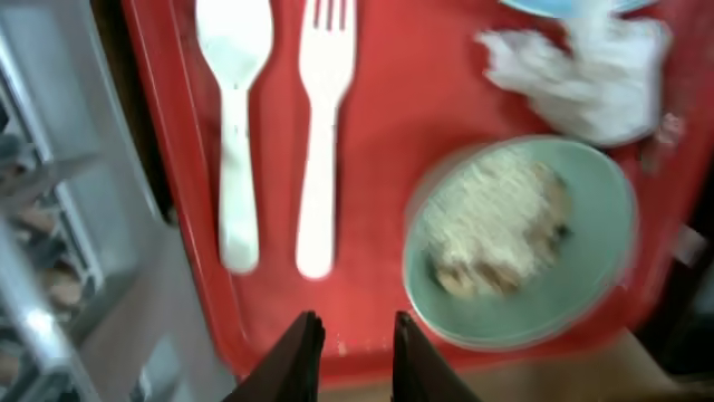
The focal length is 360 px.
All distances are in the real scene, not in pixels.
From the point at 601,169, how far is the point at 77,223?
0.226 metres

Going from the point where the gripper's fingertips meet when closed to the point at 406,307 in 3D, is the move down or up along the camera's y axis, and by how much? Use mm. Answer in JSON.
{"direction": "down", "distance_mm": 37}

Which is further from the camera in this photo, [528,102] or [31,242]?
[528,102]

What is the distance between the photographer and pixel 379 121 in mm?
191

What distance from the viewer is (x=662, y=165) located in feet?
0.723

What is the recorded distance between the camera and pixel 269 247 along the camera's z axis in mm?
214

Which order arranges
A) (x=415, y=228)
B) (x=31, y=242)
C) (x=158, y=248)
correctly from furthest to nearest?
(x=415, y=228)
(x=158, y=248)
(x=31, y=242)

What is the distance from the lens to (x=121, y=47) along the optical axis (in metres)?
0.148

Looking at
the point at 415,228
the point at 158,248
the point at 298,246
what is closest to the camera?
the point at 158,248

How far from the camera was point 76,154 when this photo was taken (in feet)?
0.408

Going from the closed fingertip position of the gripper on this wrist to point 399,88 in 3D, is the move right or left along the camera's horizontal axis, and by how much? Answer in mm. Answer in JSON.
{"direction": "right", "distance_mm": 23}

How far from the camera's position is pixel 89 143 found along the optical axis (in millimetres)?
128

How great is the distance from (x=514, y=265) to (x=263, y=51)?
0.182 m

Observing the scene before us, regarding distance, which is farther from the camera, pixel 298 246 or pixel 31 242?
pixel 298 246

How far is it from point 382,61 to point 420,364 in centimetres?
15.1

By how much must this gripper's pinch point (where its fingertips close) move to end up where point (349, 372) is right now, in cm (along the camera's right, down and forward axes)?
(-0.5, 8.4, 15.3)

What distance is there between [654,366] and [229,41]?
40.4cm

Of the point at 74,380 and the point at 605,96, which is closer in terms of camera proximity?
the point at 74,380

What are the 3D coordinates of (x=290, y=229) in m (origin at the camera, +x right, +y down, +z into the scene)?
(-0.039, 0.016, 0.211)

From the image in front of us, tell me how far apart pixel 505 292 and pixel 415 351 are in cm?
17.3

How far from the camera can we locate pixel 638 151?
7.85 inches

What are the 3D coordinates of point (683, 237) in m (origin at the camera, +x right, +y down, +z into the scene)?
(0.207, 0.022, 0.227)

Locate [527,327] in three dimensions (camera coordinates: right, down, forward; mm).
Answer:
(99, 73, 210)

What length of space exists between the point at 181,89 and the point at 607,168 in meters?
0.207

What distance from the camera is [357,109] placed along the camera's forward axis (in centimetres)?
18.7

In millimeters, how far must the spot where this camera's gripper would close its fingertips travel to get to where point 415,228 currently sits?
104

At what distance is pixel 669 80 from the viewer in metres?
0.178
